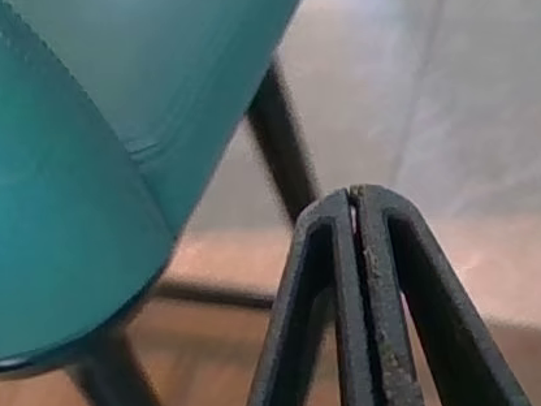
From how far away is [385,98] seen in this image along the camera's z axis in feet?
4.343

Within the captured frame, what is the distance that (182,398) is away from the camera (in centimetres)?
99.7

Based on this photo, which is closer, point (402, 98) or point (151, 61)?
point (151, 61)

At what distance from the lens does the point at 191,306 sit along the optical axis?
1.093 m

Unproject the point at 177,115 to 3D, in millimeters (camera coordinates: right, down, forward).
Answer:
(-43, -41, 400)

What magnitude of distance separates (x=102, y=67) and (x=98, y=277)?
0.362 ft

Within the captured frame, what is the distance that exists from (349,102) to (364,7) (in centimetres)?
25.9

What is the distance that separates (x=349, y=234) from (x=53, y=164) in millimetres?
214

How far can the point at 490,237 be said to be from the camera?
1.095 meters

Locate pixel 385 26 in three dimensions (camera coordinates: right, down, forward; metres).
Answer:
(0.201, -0.303, 1.457)

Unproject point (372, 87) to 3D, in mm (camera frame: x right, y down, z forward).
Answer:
(166, -183, 1350)

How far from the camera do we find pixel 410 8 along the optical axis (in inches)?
58.39

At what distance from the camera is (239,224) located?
117.3cm

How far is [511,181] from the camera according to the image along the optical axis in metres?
1.160

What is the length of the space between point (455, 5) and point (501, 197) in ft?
1.539

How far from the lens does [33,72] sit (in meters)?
0.279

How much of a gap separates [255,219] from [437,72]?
0.410m

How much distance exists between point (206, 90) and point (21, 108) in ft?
0.499

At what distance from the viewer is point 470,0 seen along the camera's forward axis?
147.3cm
